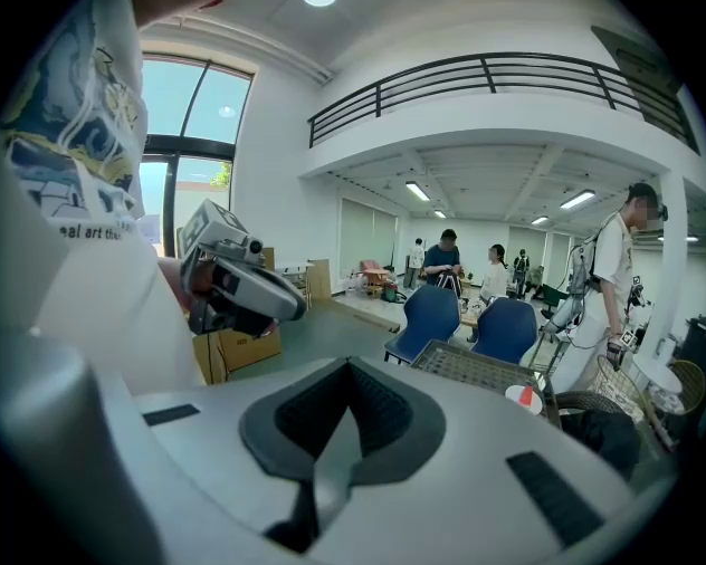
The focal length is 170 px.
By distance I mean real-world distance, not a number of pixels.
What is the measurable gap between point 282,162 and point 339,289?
10.647ft

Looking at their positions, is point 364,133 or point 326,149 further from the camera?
point 326,149

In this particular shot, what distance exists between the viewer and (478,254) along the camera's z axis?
5251 mm

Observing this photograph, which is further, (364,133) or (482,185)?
(482,185)

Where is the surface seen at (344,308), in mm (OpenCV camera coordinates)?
(-160, 500, 3190)

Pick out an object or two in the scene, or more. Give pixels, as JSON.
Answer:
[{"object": "plate", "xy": [515, 392]}]

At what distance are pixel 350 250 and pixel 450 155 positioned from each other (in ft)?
10.886

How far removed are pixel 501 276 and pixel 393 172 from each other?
2818 millimetres

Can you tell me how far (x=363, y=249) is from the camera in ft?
17.159

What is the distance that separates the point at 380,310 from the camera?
11.324ft

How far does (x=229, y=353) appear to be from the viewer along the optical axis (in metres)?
1.249

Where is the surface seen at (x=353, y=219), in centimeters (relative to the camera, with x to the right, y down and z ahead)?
(1.6, -177.8, 457.4)

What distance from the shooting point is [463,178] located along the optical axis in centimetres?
274.7

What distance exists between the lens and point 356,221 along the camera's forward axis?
468.3 centimetres

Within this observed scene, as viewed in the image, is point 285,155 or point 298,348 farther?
point 285,155

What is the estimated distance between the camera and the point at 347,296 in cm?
432.5

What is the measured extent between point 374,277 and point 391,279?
0.620 m

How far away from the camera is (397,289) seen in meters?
4.230
